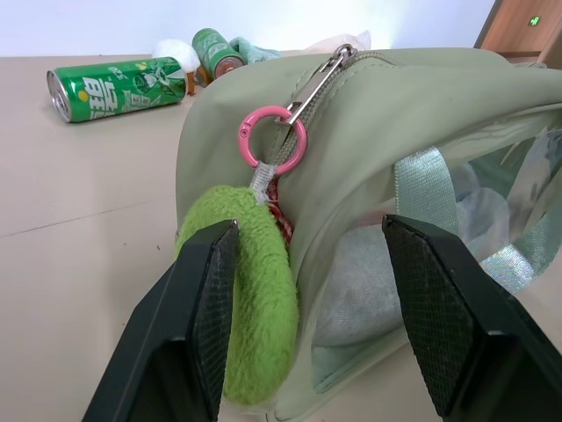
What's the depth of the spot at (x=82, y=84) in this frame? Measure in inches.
13.4 in
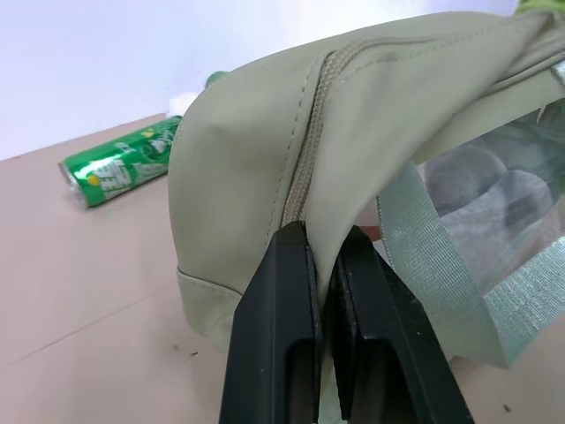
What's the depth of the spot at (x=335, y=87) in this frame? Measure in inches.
3.4 in
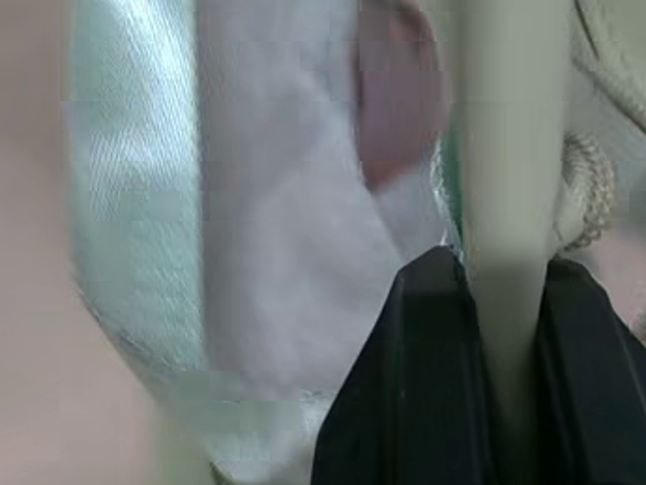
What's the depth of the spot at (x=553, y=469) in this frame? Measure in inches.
2.6 in
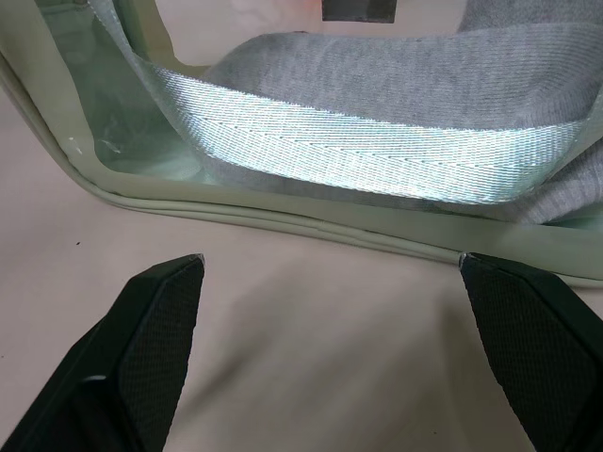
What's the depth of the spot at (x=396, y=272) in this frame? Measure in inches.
5.3 in
